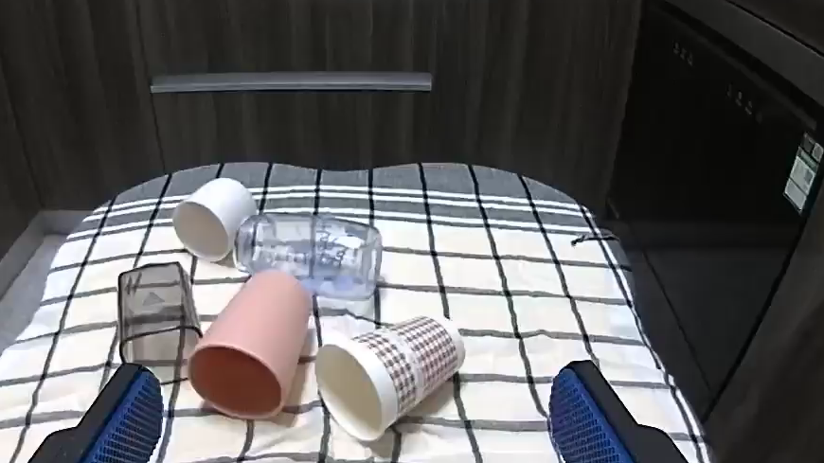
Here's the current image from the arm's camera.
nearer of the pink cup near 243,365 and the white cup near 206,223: the pink cup
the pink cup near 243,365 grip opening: 67 mm
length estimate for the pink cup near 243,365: 118 mm
